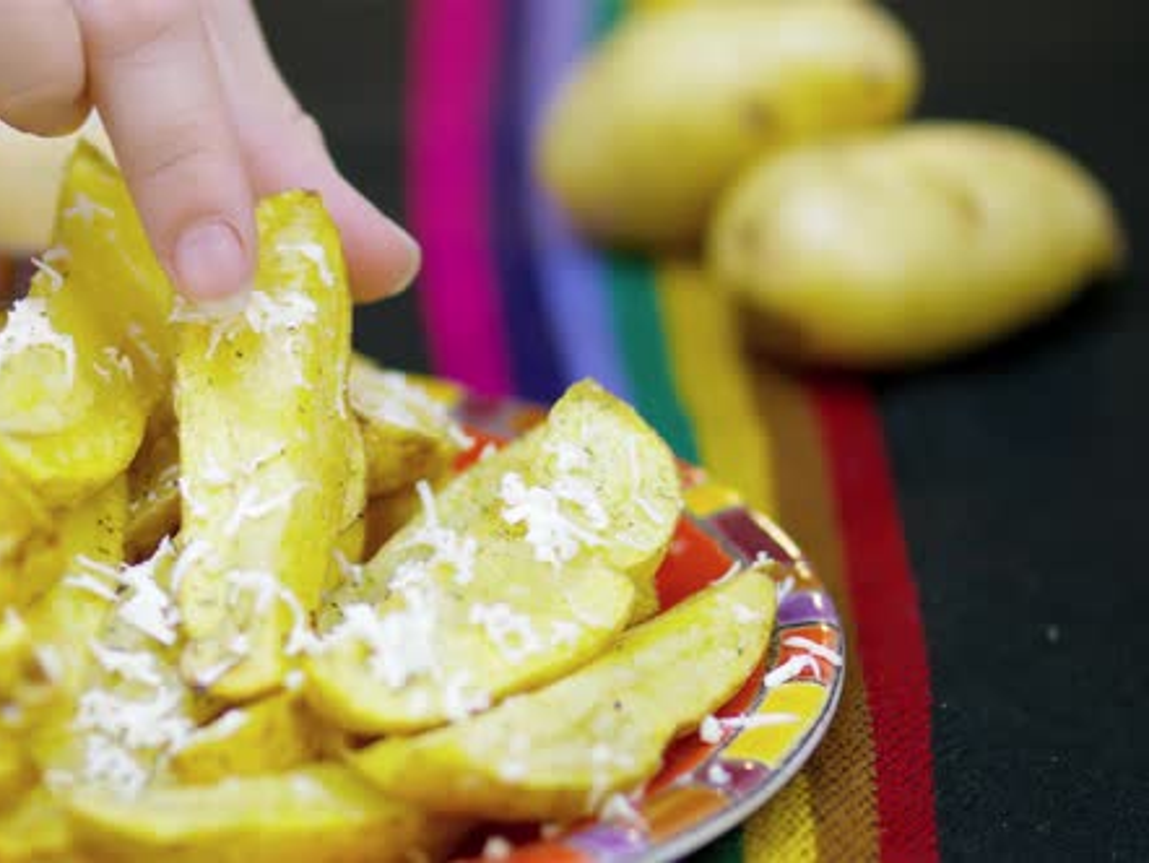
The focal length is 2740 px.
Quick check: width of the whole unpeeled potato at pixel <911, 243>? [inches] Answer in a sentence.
In reality, the whole unpeeled potato at pixel <911, 243> is 2 inches wide.
